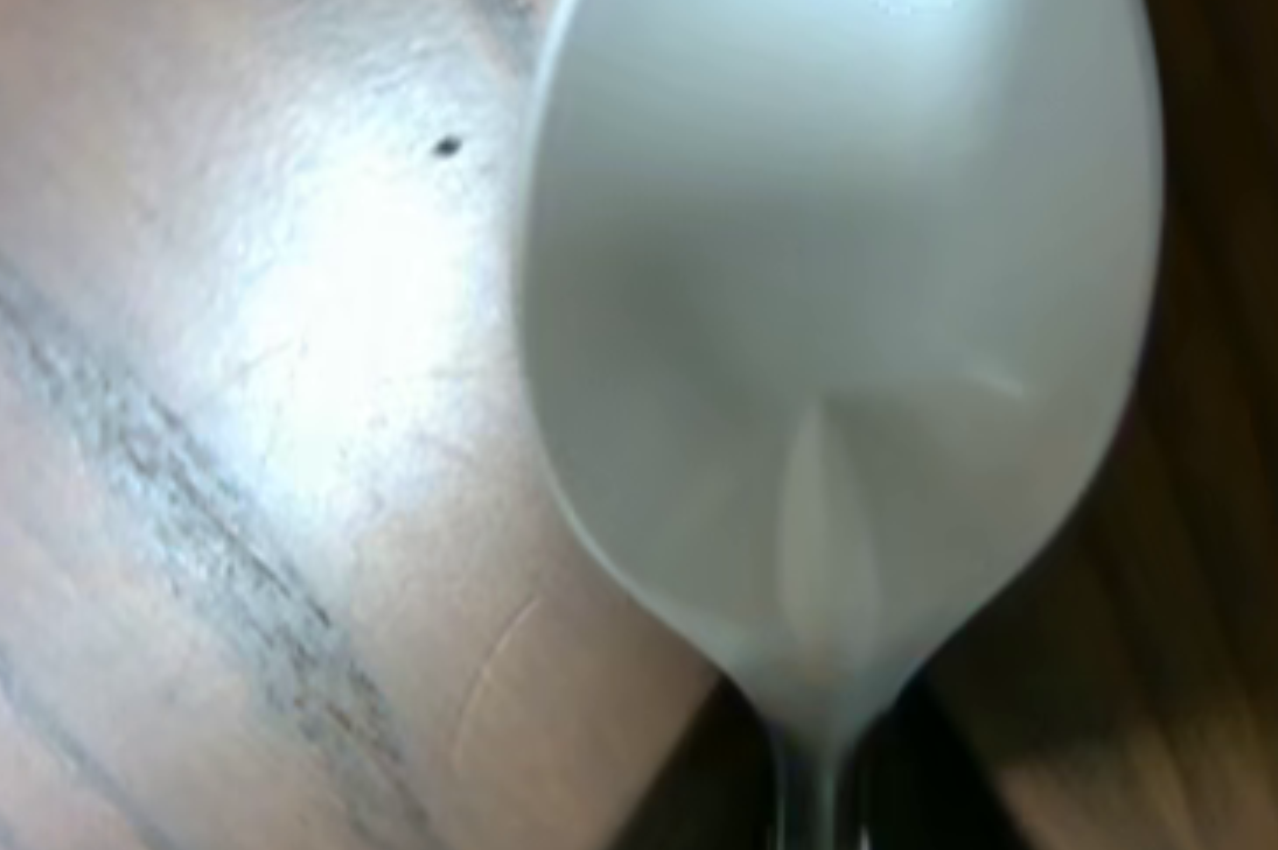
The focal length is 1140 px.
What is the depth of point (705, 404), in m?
0.082
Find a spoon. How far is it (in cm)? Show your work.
Pixel: (849, 176)
Endpoints: (519, 304), (1136, 360)
Apparent span = sqrt((1136 - 519)**2 + (360 - 304)**2) = 620 px
True span ~ 4.3 cm
Distance = focal length * true span / apparent span = 1140 * 4.3 / 620 = 7.9 cm
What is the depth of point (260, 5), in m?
0.071
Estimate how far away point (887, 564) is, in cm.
8.6
